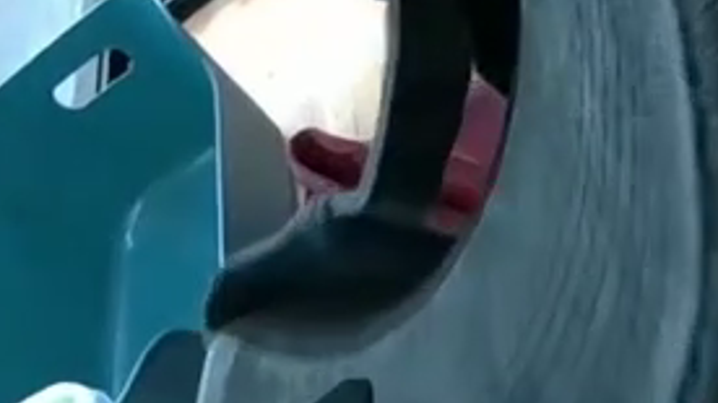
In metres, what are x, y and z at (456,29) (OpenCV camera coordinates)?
(0.015, -0.025, 0.125)

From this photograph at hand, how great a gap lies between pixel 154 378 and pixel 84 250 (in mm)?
254

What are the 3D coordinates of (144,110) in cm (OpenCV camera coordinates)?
(-13.1, -5.5, 54.6)

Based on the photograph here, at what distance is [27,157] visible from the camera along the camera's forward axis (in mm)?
552

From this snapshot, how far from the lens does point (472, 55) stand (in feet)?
0.411

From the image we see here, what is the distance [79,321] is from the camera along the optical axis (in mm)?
530

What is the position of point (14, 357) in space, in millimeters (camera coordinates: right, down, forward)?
(-192, 89, 488)

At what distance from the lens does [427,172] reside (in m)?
0.132

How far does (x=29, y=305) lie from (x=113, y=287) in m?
0.057

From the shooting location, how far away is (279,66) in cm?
59.2

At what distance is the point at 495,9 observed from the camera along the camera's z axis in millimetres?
124

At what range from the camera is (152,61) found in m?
0.520

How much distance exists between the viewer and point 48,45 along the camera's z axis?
20.60 inches

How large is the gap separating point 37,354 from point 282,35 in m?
0.267

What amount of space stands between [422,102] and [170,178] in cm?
46.9

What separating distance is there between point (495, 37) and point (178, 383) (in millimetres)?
254

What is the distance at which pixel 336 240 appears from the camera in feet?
0.470

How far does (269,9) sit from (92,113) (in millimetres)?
158
